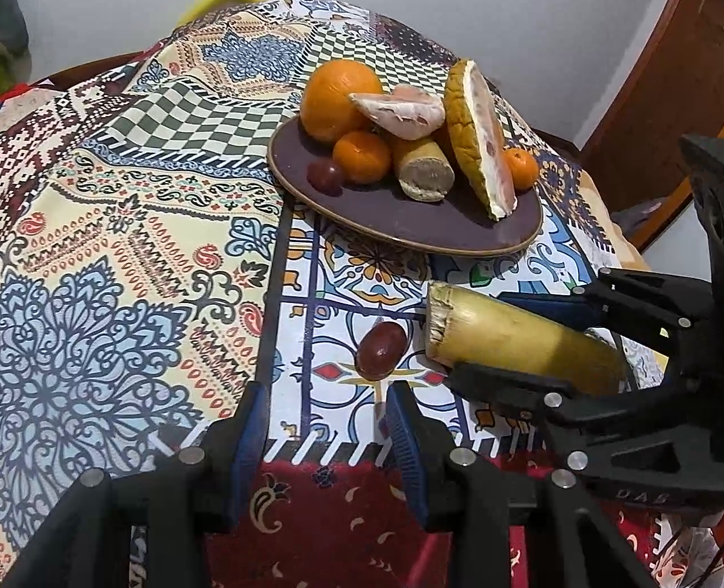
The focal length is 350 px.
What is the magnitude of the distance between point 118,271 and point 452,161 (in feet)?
0.690

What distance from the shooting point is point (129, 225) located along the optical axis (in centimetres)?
14.7

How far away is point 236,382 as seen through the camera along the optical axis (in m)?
0.125

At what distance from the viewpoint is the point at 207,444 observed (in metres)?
0.077

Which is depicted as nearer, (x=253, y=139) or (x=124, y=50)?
(x=253, y=139)

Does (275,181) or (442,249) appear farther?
(275,181)

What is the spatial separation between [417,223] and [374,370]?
0.319 ft

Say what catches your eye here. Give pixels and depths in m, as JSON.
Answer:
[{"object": "dark purple plate", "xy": [403, 222], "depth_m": 0.197}, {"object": "dark red grape", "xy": [381, 357], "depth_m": 0.140}, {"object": "patchwork patterned cloth", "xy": [105, 278], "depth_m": 0.128}]

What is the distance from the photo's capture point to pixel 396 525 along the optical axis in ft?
0.338

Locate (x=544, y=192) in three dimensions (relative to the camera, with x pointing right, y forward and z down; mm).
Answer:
(168, 277, -92)

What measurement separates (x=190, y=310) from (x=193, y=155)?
4.54 inches

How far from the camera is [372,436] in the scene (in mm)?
126

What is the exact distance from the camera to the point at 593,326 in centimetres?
14.4

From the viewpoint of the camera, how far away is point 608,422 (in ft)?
0.300

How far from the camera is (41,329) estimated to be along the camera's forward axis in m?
0.099

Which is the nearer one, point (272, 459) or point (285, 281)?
point (272, 459)

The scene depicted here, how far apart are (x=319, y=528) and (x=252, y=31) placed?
1.673ft

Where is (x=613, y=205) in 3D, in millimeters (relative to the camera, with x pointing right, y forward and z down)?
(1540, 1652, -541)
